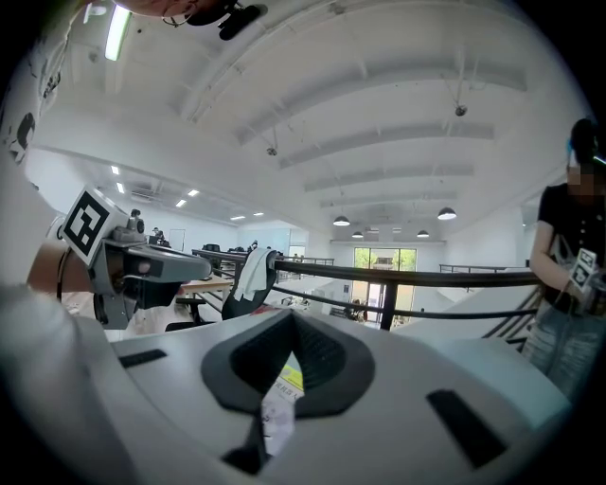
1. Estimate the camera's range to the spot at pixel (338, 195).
5.006m
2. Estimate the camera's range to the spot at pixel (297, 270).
1.015m
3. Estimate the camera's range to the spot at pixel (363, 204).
4.934m
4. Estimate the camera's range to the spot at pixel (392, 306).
0.677m
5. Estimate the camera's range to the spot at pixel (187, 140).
2.031m
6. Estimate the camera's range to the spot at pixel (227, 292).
1.276m
